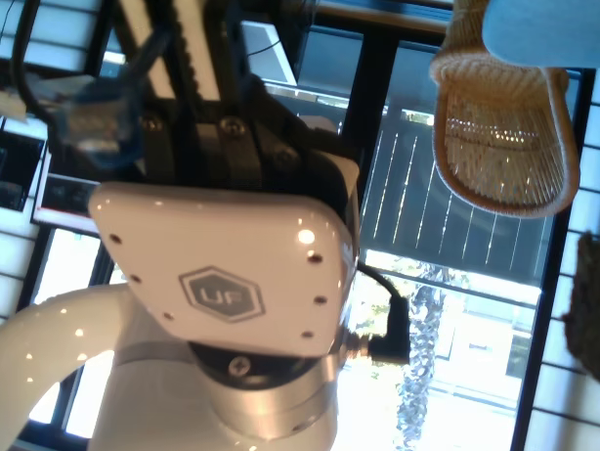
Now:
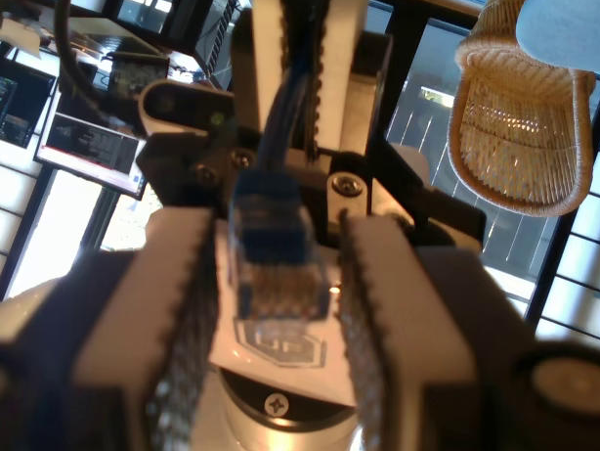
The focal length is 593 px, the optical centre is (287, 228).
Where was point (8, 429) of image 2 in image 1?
on the gripper
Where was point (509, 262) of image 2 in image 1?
[513, 270]
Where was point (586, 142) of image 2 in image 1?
[569, 137]
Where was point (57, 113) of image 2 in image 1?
[49, 175]
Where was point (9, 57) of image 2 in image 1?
out of view
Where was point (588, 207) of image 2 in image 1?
[581, 203]
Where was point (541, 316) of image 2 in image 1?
[552, 317]
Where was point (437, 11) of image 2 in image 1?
[406, 33]
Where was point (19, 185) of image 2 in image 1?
[18, 249]
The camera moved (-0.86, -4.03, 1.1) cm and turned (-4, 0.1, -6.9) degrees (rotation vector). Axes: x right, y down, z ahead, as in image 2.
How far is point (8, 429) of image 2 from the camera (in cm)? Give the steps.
In image 1: it moves with the camera, so can't triangulate
Depth by eye ≈ 6.3 cm
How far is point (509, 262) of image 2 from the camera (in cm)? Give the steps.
In image 1: (513, 270)
Lens distortion: small
With the camera's turn undone = (513, 270) rotated by (4, -0.1, 6.9) degrees = (507, 255)
Disparity in y = 255 - 262 = -7 px, too small to triangulate
Depth by eye ≈ 248.5 cm
